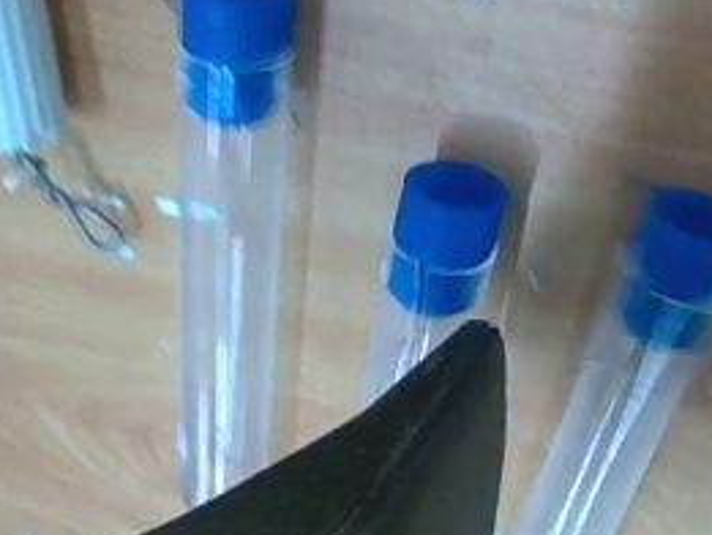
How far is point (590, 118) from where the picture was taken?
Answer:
approximately 13.8 centimeters
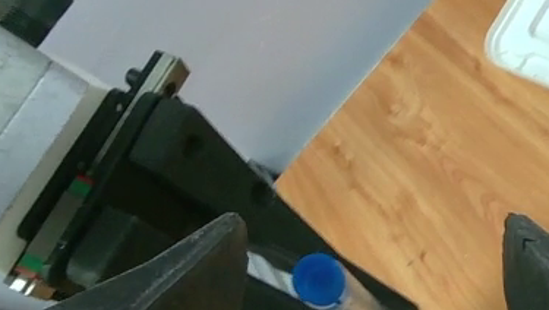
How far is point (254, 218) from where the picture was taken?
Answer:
approximately 21.3 centimeters
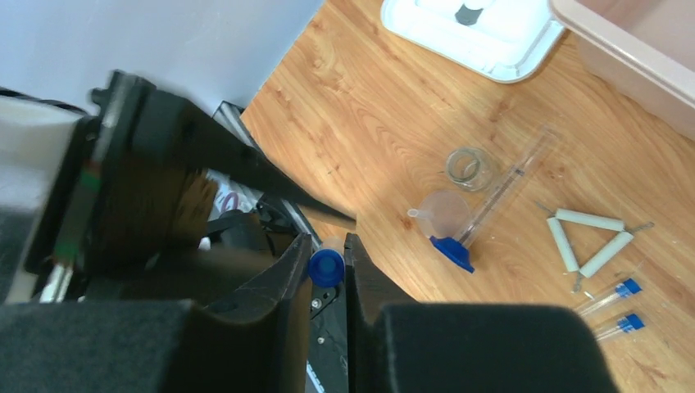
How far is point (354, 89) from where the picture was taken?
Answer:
approximately 50.0 centimeters
